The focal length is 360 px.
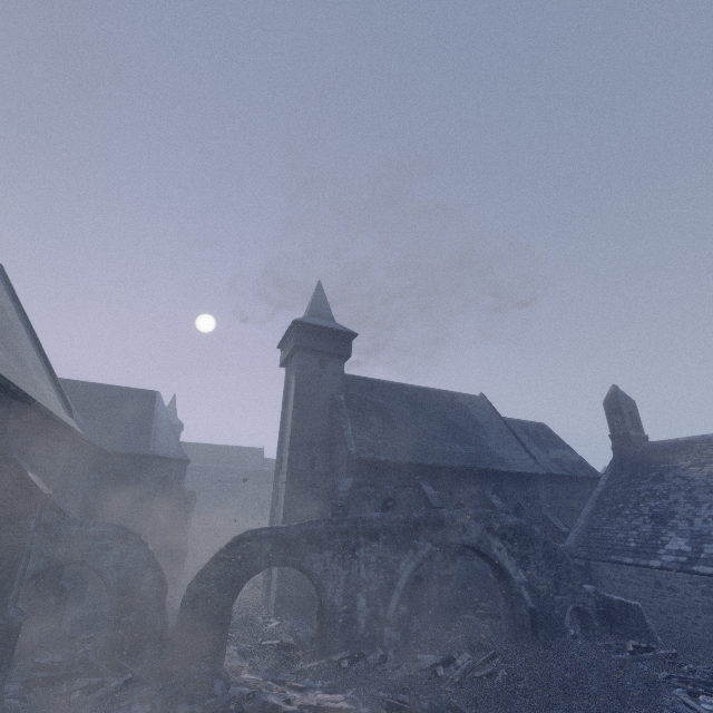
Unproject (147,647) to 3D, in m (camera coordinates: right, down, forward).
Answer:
(-6.35, 8.85, 10.84)

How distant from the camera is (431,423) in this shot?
22875 mm

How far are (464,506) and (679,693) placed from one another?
32.9ft

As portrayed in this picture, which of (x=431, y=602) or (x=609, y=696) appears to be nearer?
(x=609, y=696)

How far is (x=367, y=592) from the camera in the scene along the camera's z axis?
12.4m

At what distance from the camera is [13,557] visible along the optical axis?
28.3 ft

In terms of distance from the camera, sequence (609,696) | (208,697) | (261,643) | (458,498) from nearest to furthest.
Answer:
(208,697), (609,696), (261,643), (458,498)

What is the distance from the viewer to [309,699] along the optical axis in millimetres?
9633

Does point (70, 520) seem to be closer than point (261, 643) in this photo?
Yes

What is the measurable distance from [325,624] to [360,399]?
1247 cm

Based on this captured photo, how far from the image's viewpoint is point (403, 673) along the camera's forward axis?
10.2 metres

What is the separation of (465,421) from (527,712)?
16.7 meters

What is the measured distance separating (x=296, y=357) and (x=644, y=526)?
20167mm

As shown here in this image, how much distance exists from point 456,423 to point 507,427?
4.64m

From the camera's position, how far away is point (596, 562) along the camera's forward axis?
1805 centimetres

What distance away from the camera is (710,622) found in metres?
13.9

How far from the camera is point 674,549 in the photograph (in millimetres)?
15672

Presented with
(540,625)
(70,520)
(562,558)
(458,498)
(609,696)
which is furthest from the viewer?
(458,498)

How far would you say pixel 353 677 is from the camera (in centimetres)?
1034

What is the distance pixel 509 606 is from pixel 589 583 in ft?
23.4

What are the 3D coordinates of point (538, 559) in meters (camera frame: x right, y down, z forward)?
(7.60, 8.48, 14.88)

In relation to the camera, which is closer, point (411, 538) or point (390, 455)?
point (411, 538)

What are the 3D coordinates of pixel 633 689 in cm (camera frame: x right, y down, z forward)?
(796, 956, 1025)
